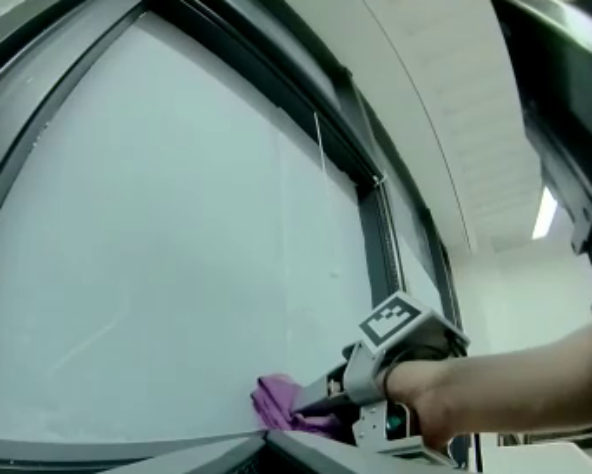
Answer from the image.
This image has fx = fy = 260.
| cloth pixel | (x=276, y=398) |
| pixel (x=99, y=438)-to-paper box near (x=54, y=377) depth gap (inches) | no paper box in view |
